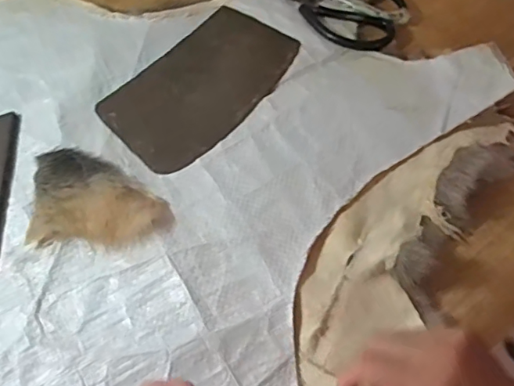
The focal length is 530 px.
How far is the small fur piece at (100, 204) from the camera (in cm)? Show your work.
Endpoints: (30, 216), (174, 217)
Physical size ≈ 13.3 cm
Size in pixels = √((174 - 30)² + (217 - 216)²) = 144 px
Distance = focal length × physical size / size in pixels = 530 × 13.3 / 144 = 49.0 cm
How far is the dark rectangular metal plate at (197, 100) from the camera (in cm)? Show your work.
Endpoints: (129, 150), (281, 32)
Physical size ≈ 20.5 cm
Size in pixels = √((281 - 129)² + (150 - 32)²) = 192 px
Distance = focal length × physical size / size in pixels = 530 × 20.5 / 192 = 56.6 cm
